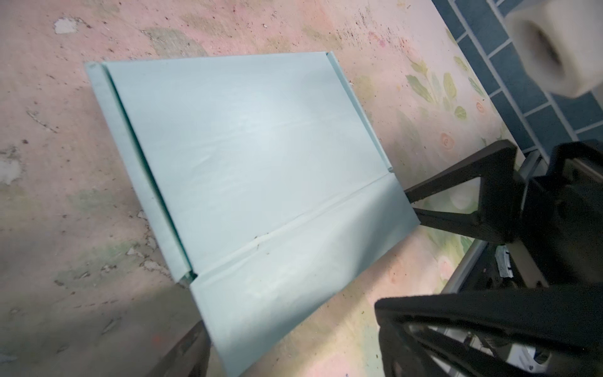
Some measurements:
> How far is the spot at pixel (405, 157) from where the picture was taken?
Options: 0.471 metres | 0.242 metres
0.242 metres
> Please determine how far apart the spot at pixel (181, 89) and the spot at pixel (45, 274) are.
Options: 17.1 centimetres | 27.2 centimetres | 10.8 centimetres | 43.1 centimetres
10.8 centimetres
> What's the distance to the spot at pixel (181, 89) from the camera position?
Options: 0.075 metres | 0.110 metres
0.110 metres
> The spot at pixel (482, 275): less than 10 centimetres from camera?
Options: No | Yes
No
